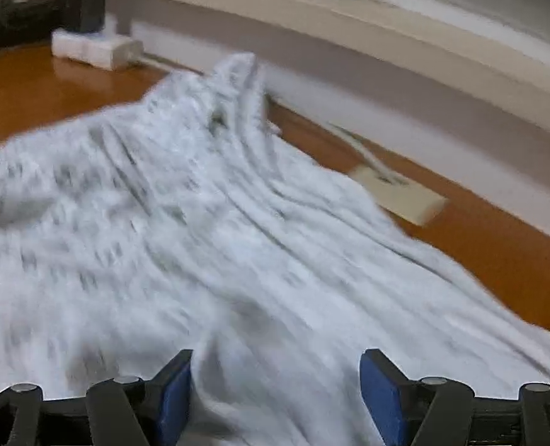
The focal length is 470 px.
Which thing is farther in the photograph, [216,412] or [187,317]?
[187,317]

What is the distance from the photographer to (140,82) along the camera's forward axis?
1.499 ft

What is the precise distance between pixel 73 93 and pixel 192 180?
22.3 centimetres

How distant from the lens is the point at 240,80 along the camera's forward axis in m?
0.41

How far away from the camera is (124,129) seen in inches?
13.26

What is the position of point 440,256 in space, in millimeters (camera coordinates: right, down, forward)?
(95, 19, 260)

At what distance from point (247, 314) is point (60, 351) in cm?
8.4

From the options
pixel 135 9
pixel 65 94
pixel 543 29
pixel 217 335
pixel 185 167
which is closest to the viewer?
pixel 217 335

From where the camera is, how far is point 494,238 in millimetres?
309

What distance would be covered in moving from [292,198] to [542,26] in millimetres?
298

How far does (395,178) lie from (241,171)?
0.12 m

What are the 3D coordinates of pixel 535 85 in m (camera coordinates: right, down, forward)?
(0.176, -0.096, 0.277)

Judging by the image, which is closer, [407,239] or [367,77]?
[407,239]

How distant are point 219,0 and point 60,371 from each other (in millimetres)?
355

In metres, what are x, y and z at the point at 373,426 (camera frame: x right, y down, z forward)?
(0.039, 0.081, 0.172)

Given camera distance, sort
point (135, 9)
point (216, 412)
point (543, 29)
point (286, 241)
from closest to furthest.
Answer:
point (216, 412)
point (286, 241)
point (543, 29)
point (135, 9)

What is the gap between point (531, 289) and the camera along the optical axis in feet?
0.88

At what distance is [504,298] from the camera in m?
0.26

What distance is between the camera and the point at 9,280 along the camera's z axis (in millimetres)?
205

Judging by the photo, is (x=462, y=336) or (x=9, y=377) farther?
(x=462, y=336)

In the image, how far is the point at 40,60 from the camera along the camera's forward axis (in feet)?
1.65

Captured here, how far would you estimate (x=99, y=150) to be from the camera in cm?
31.0

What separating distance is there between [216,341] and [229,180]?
0.13 meters
